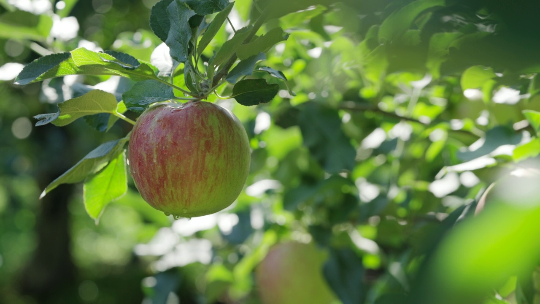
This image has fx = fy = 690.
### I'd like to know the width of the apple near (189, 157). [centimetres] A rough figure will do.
approximately 8 centimetres

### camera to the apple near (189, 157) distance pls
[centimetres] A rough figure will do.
approximately 43 centimetres

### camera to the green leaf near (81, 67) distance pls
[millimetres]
approximately 421 millimetres

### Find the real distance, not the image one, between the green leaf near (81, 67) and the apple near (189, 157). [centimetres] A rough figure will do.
approximately 9 centimetres

